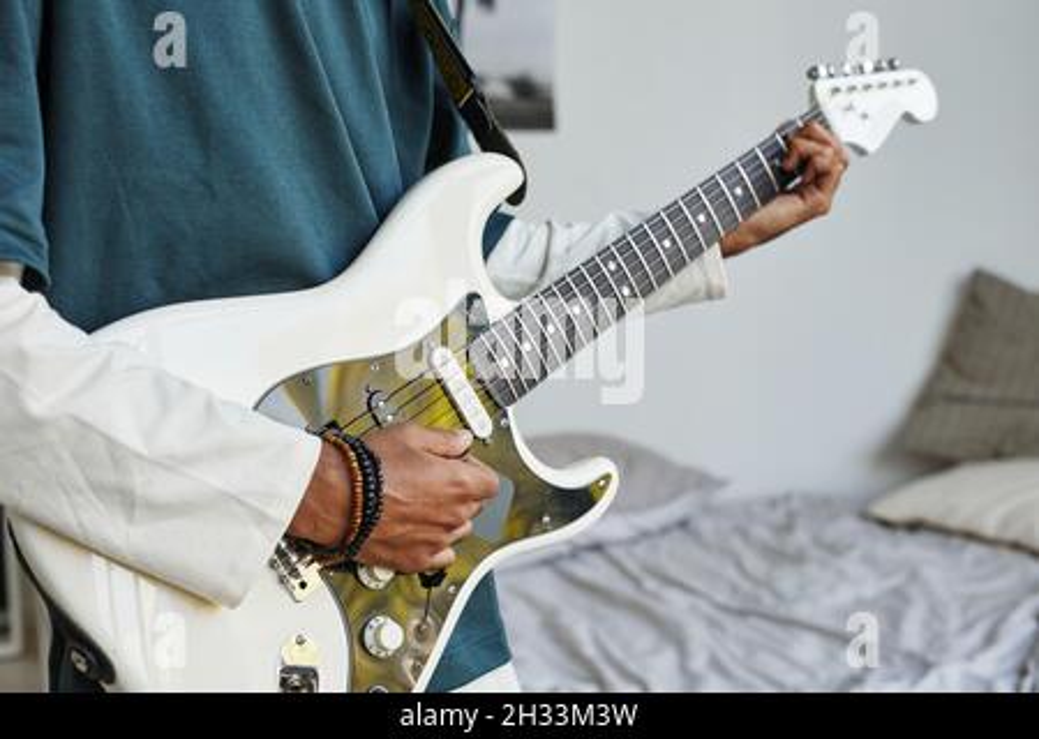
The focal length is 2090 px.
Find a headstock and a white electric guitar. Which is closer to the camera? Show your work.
Headstock: pixel (871, 100), depth: about 222.5 cm
White electric guitar: pixel (407, 375), depth: about 182.0 cm
Compare the depths: 182.0 < 222.5
Answer: white electric guitar
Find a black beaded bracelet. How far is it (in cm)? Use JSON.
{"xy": [370, 495], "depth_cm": 168.7}
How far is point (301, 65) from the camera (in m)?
1.770
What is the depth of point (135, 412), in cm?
162.6
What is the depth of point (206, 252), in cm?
175.1
